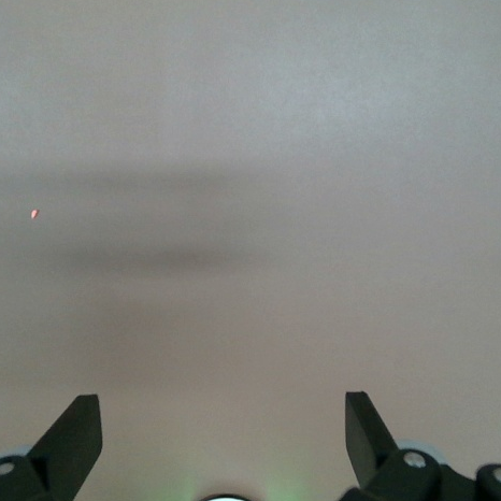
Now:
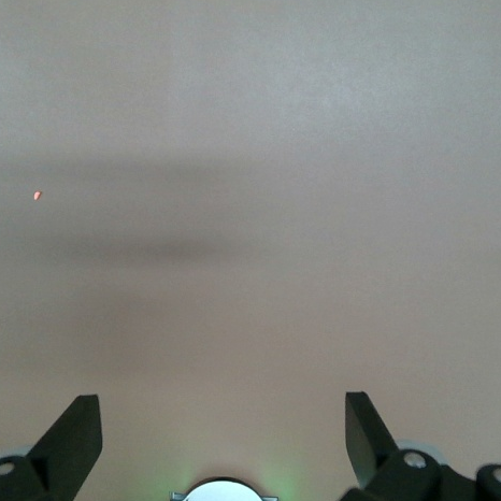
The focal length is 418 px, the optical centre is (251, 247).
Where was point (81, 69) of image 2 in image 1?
[75, 88]
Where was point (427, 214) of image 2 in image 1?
[425, 224]
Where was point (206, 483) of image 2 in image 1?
[210, 500]
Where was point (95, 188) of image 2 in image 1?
[91, 205]
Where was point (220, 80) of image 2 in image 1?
[214, 95]
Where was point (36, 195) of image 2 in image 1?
[33, 213]
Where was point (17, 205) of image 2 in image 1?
[15, 224]
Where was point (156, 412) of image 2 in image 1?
[157, 428]
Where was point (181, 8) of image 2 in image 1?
[173, 25]
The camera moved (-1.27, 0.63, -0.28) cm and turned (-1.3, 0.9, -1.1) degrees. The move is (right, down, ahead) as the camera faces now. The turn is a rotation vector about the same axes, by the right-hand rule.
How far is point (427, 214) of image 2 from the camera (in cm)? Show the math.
Match in image 1: (425, 224)
Lens distortion: small
Without the rotation = (425, 224) rotated by (1.3, -0.9, 1.1) degrees = (418, 218)
Shift in x = 418 - 427 = -9 px, too small to triangulate
Depth by eye: about 57.4 cm
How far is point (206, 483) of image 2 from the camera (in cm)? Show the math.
Match in image 1: (210, 500)
Lens distortion: small
Without the rotation = (210, 500) rotated by (1.3, -0.9, 1.1) degrees = (199, 487)
Shift in x = 199 - 206 = -7 px, too small to triangulate
Depth by eye: about 70.3 cm
